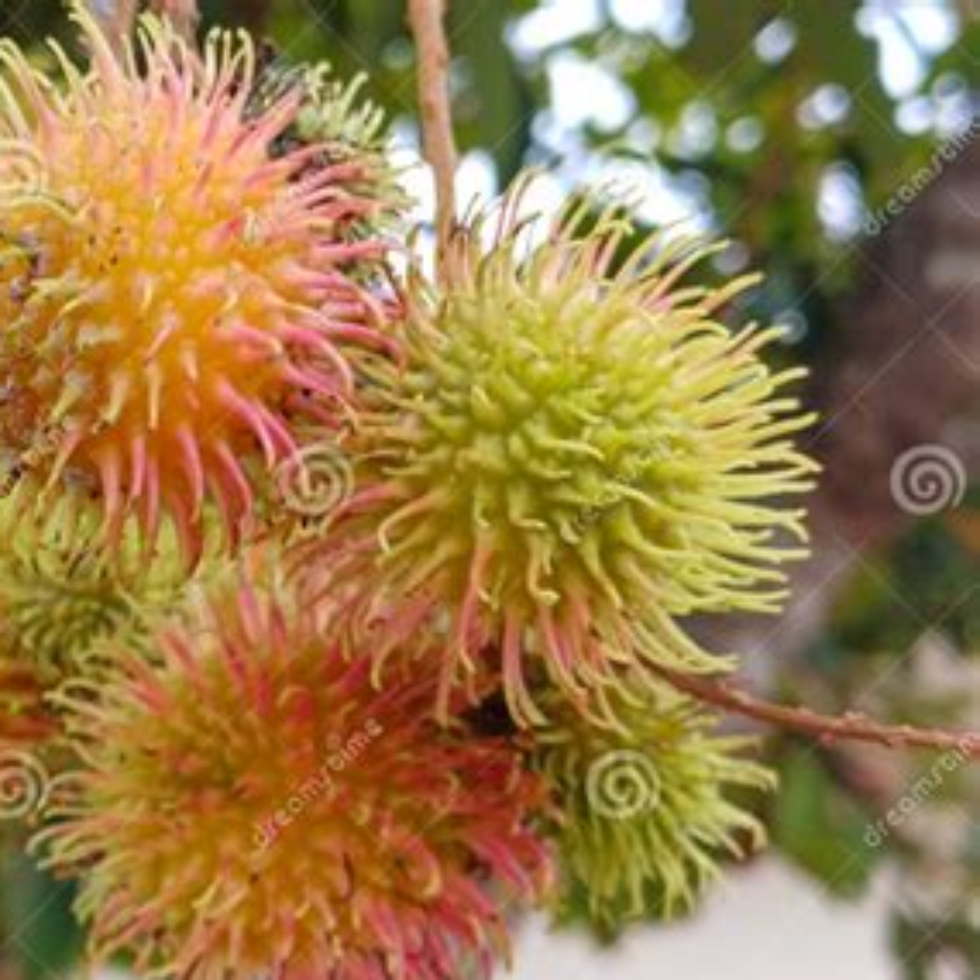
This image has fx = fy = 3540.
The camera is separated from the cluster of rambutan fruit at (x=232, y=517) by 16.0in.
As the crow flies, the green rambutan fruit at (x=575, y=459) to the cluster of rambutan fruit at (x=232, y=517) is 1.6in.
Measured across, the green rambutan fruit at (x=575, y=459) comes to 2.2in.
